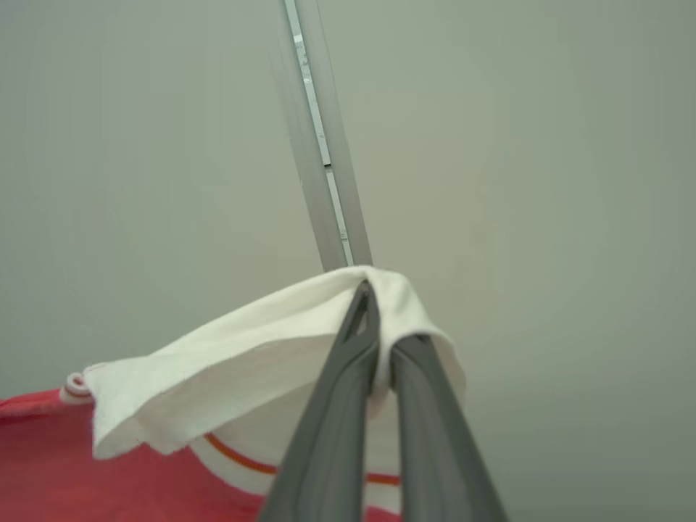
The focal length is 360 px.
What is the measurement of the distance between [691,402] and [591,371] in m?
0.130

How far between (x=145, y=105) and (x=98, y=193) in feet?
0.498

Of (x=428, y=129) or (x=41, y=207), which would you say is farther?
(x=41, y=207)

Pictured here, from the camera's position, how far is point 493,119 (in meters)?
0.382

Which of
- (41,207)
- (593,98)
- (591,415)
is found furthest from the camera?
(41,207)

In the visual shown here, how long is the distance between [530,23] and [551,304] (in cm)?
31.7

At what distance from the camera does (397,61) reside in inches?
15.48

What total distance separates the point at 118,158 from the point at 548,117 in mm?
556

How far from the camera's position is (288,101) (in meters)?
0.433

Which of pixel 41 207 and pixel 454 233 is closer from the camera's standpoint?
pixel 454 233

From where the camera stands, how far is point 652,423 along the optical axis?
1.381 feet

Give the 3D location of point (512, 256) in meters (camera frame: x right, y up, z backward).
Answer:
(0.197, 0.006, -0.416)

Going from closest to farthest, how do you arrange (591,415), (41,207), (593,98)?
(593,98) < (591,415) < (41,207)

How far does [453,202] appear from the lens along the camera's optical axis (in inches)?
16.22

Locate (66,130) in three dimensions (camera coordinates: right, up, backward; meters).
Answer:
(-0.401, 0.185, -0.514)

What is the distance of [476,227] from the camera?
1.360 ft

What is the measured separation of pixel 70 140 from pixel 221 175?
0.240 meters

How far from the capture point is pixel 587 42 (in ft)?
1.140

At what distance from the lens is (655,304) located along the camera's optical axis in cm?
39.4

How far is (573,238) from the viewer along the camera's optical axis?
39.7 centimetres

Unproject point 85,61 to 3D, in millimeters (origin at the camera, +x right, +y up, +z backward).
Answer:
(-352, 267, -479)

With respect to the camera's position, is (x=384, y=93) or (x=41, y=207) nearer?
(x=384, y=93)

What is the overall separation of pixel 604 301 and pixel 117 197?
0.664m
